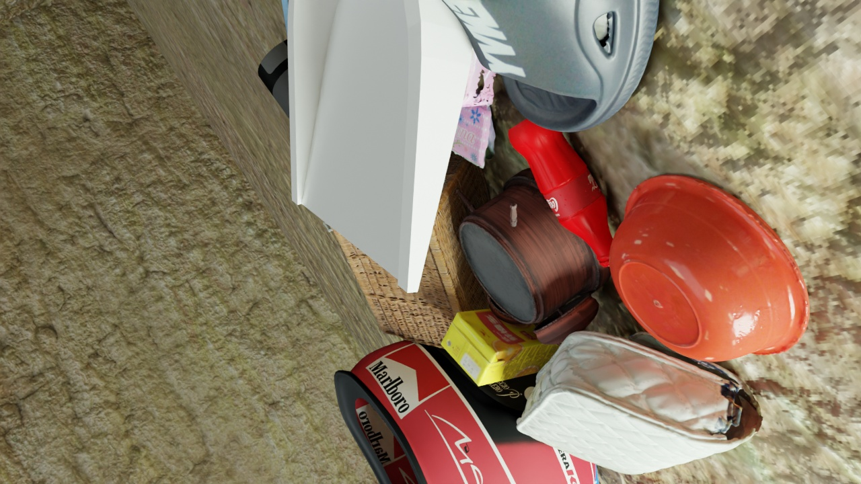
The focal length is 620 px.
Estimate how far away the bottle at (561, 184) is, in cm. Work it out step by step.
Opposite edges: (520, 122), (609, 265)
Real span ≈ 11.8 cm
Apparent span = √((609 − 520)² + (265 − 122)²) = 168 px
Depth = focal length × real span ÷ apparent span = 620 × 11.8 ÷ 168 = 43.5 cm
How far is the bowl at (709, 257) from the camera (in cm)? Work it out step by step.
Opposite edges: (611, 273), (801, 273)
Real span ≈ 11.6 cm
Apparent span = 801 − 611 = 190 px
Depth = focal length × real span ÷ apparent span = 620 × 11.6 ÷ 190 = 37.9 cm
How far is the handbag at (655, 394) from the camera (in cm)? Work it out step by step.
Opposite edges: (537, 374), (754, 434)
Real span ≈ 18.2 cm
Apparent span = √((754 − 537)² + (434 − 374)²) = 225 px
Depth = focal length × real span ÷ apparent span = 620 × 18.2 ÷ 225 = 50.2 cm
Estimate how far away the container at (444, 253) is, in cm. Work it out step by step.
Opposite edges: (354, 277), (489, 194)
Real span ≈ 15.6 cm
Apparent span = √((489 − 354)² + (277 − 194)²) = 158 px
Depth = focal length × real span ÷ apparent span = 620 × 15.6 ÷ 158 = 61.2 cm
